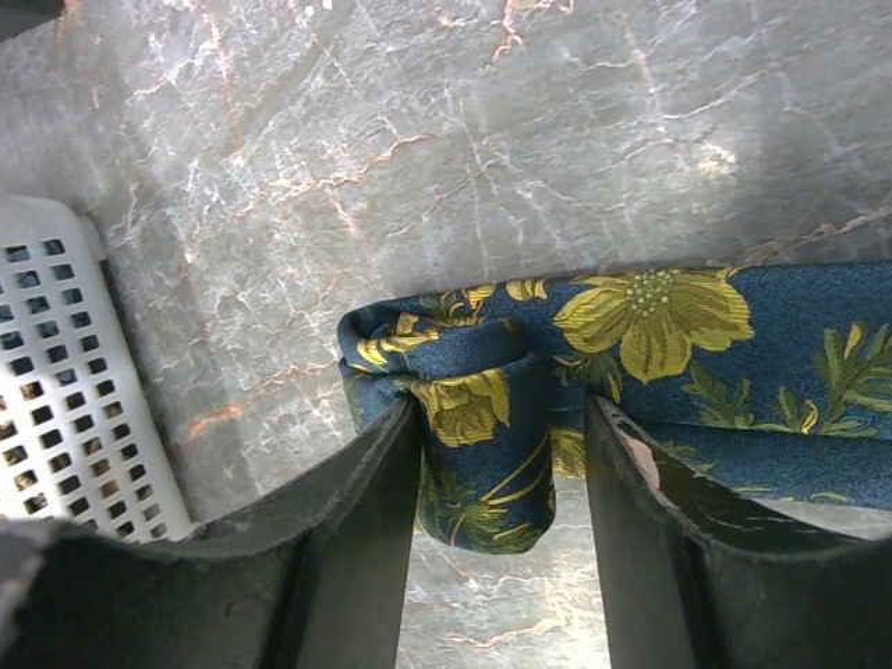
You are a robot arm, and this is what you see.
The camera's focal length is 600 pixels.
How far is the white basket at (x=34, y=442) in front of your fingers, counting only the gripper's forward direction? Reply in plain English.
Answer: About 3.6 cm.
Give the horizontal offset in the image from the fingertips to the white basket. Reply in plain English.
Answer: Maybe 18.3 cm to the left.
